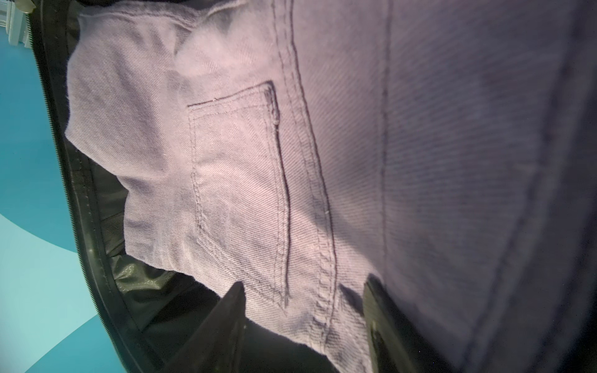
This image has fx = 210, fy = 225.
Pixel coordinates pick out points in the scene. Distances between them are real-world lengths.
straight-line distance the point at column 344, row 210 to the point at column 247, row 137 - 6 centimetres
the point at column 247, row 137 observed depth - 11 centimetres
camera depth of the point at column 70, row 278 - 53 centimetres
